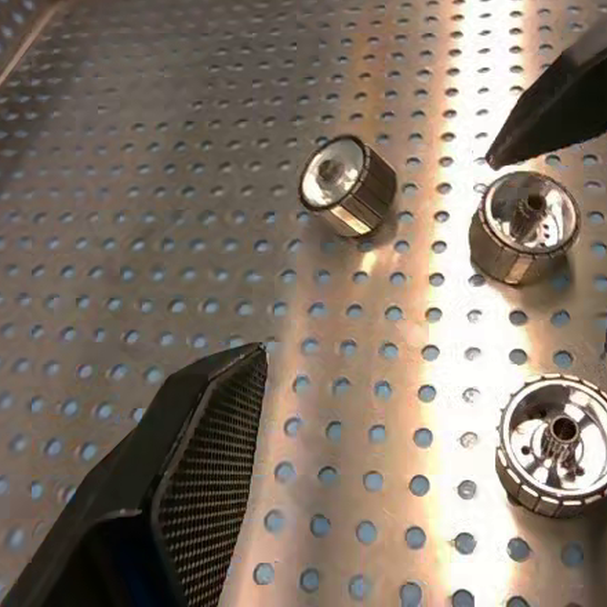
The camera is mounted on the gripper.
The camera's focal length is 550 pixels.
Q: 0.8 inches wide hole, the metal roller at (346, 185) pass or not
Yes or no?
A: No
